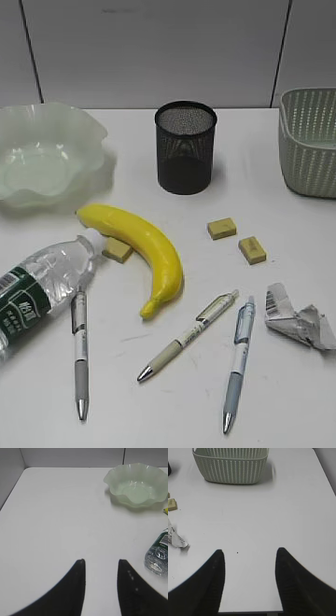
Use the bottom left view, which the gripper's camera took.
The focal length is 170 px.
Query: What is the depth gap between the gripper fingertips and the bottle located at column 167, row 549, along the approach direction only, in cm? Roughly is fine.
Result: 22 centimeters
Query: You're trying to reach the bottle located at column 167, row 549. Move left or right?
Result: right
